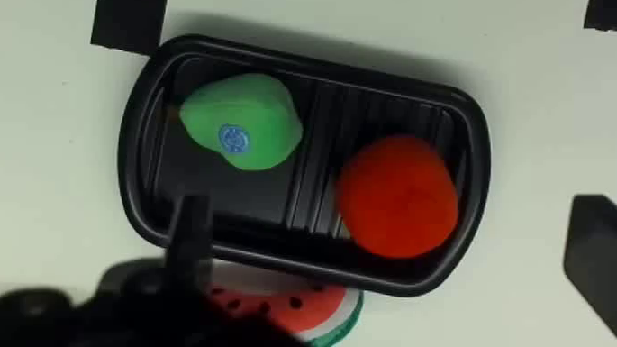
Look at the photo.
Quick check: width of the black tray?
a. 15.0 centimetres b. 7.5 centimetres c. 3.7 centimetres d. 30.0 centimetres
a
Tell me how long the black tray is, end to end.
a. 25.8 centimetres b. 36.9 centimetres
a
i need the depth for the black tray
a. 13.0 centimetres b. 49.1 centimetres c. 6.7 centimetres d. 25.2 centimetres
b
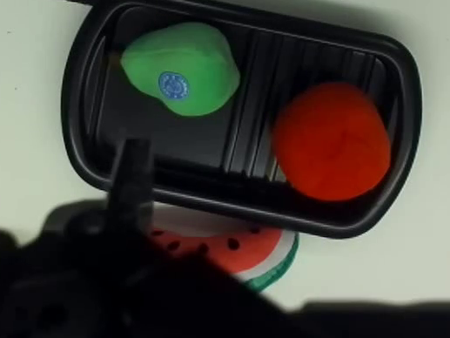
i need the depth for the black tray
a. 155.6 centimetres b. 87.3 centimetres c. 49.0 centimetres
c
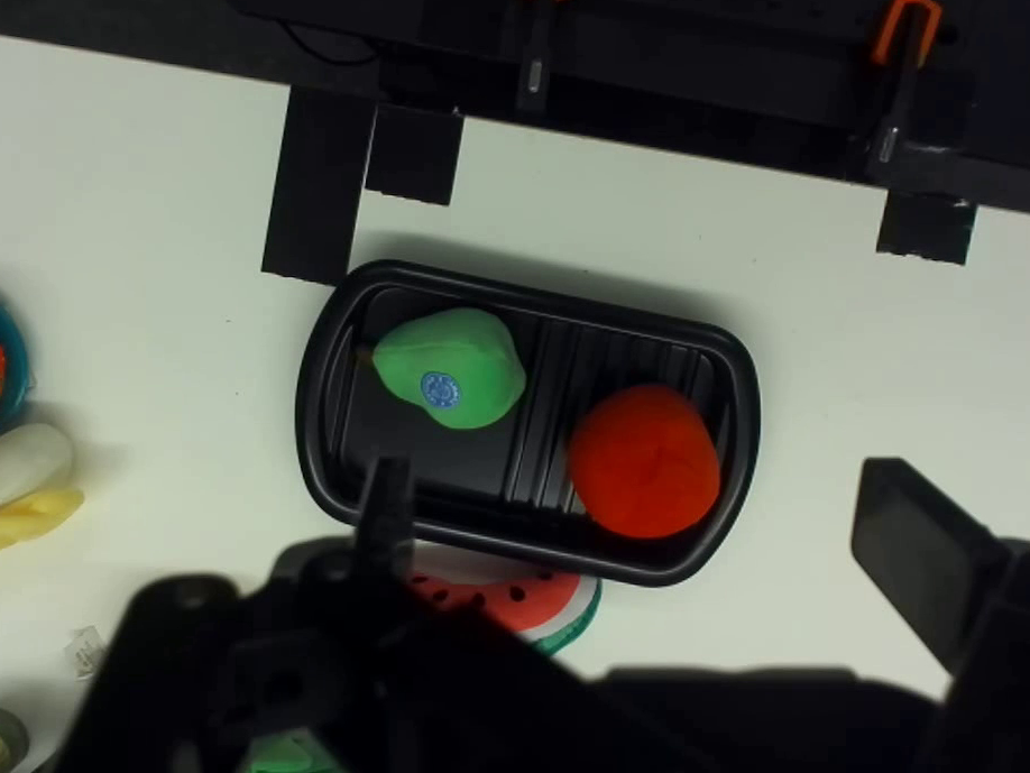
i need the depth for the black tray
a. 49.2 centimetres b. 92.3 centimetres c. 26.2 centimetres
a
